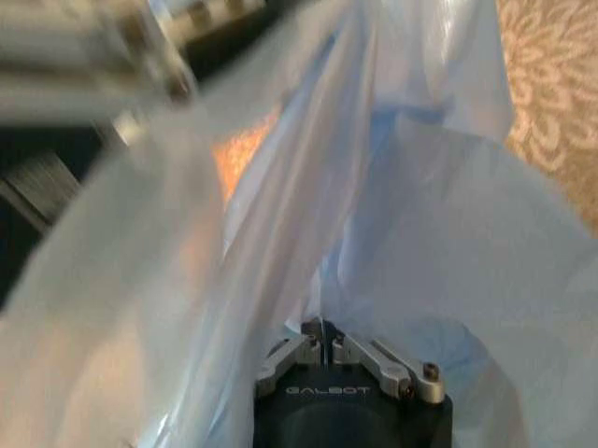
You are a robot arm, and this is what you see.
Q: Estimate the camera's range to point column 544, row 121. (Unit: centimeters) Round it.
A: 52 cm
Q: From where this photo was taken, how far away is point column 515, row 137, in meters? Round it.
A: 0.53 m
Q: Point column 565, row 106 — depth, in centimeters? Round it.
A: 51 cm
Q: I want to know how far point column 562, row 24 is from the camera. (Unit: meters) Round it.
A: 0.58 m
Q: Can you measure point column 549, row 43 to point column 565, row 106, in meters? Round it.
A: 0.13 m
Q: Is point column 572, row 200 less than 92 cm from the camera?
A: Yes
